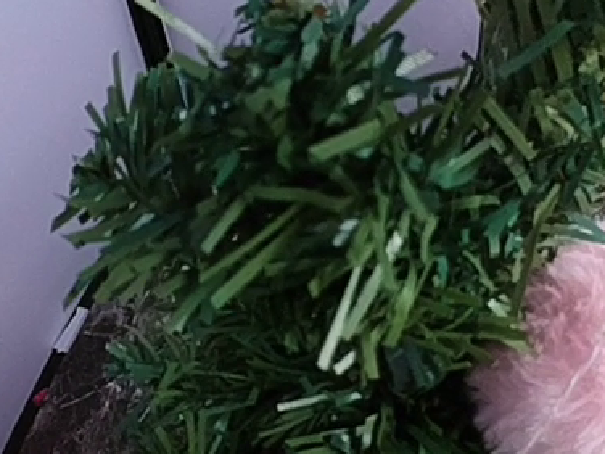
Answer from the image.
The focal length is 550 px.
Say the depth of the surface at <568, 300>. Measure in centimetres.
Close to 9.7 centimetres.
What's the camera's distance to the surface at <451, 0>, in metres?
Looks like 0.621 metres.
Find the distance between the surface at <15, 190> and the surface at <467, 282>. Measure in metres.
0.546 metres
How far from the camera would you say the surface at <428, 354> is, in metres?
It's about 0.095 metres away.
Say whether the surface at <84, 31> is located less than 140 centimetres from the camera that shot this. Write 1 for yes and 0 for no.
1
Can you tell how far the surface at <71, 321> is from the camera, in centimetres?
I'd say 59.9 centimetres.
